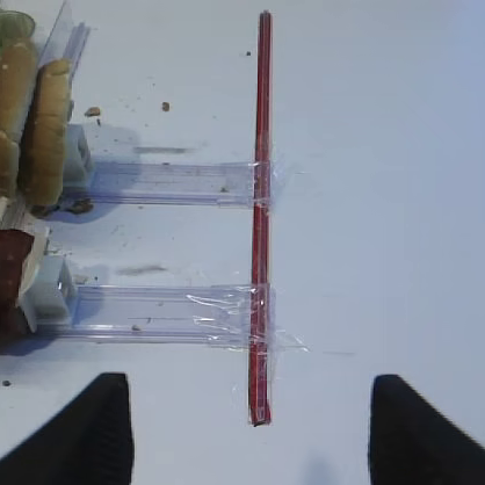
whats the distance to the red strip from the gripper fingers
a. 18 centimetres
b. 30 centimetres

b

